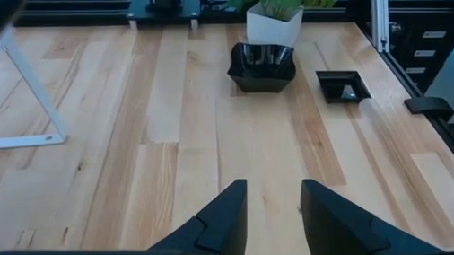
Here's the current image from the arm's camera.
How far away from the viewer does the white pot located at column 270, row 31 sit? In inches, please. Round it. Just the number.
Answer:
17
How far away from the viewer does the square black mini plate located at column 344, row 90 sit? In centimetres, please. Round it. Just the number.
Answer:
40
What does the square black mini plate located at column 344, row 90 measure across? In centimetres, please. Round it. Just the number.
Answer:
6
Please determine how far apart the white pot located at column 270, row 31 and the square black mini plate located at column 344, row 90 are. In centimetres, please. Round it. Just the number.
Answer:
14
